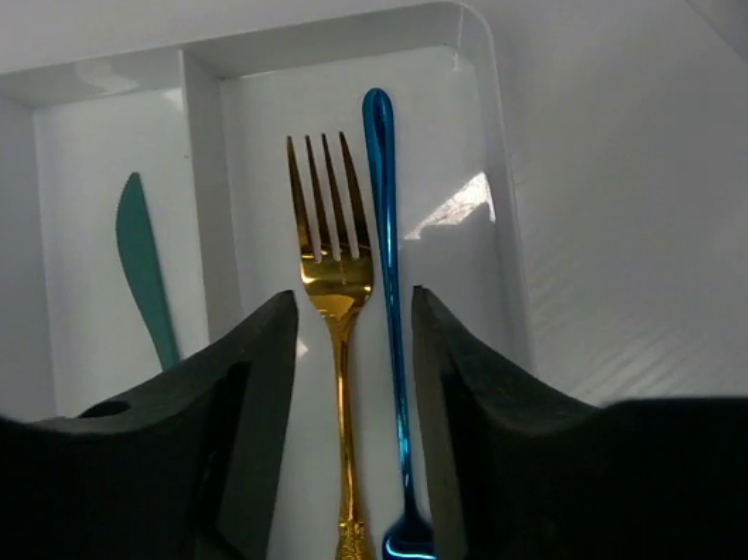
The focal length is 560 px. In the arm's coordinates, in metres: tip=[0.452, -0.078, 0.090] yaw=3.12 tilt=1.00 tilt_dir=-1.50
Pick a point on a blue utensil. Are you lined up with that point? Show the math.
Blue utensil: at (385, 242)
Spot straight below the gripper: (381, 302)
Offset right in the image ≈ 0.003 m
Offset up in the image ≈ 0.022 m
Image right, in the arm's axes = (cos(yaw), sin(yaw)) = (cos(3.12), sin(3.12)) = (-1.000, 0.022)
Image up, in the arm's axes = (-sin(yaw), cos(yaw)) = (-0.022, -1.000)
Move = offset right × image right + offset up × image up = 0.003 × (-1.000, 0.022) + 0.022 × (-0.022, -1.000) = (-0.003, -0.022) m
Goal = tip + move = (0.452, -0.078) + (-0.003, -0.022) = (0.449, -0.100) m
Length of the move = √((-0.003)² + (-0.022)²) = 0.022 m
Lined up (within 0.02 m)? 0.022 ≥ 0.02, so no
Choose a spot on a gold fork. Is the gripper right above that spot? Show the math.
Gold fork: at (335, 313)
Spot straight below the gripper: (381, 302)
Offset right in the image ≈ -0.016 m
Offset up in the image ≈ -0.003 m
Image right, in the arm's axes = (cos(yaw), sin(yaw)) = (cos(3.12), sin(3.12)) = (-1.000, 0.022)
Image up, in the arm's axes = (-sin(yaw), cos(yaw)) = (-0.022, -1.000)
Move = offset right × image right + offset up × image up = -0.016 × (-1.000, 0.022) + (-0.003) × (-0.022, -1.000) = (0.016, 0.003) m
Goal = tip + move = (0.452, -0.078) + (0.016, 0.003) = (0.468, -0.075) m
Length of the move = √(0.016² + 0.003²) = 0.016 m
Lined up (within 0.02 m)? 0.016 < 0.02, so yes
